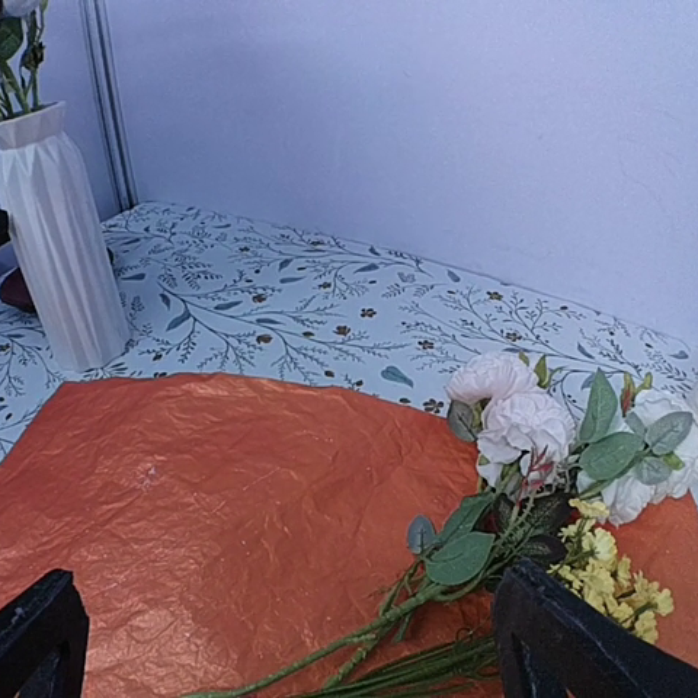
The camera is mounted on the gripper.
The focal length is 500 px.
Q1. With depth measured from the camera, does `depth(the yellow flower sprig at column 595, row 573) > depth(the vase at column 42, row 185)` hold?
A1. No

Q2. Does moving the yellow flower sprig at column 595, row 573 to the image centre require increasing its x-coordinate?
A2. No

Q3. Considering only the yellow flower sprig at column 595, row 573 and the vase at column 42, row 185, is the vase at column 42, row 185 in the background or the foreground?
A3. The background

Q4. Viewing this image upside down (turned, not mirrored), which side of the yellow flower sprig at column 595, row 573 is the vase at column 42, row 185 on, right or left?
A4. Right

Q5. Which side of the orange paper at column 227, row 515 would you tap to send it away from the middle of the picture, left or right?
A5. Right

